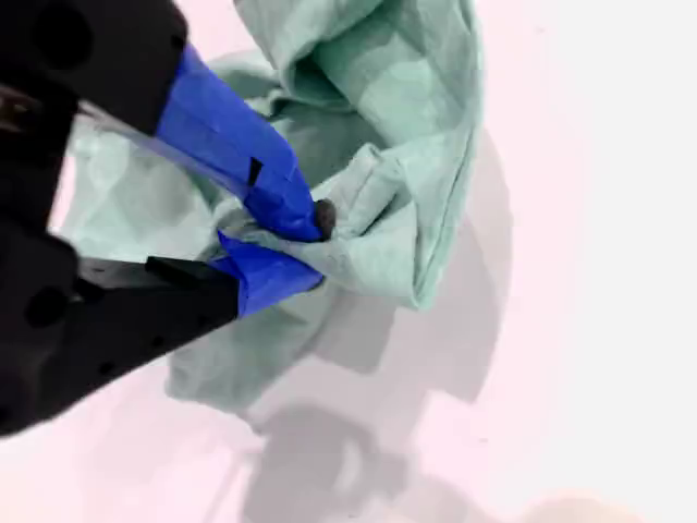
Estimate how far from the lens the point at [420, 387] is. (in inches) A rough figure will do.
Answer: 7
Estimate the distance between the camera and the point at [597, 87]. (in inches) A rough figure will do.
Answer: 6
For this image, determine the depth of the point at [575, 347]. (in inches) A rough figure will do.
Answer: 6
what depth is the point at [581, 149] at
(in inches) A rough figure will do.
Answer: 6
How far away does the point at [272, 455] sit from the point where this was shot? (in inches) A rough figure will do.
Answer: 8
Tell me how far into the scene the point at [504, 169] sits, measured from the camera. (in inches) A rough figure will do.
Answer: 6
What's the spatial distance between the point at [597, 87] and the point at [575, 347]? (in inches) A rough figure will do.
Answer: 4
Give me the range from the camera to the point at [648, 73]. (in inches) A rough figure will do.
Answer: 6
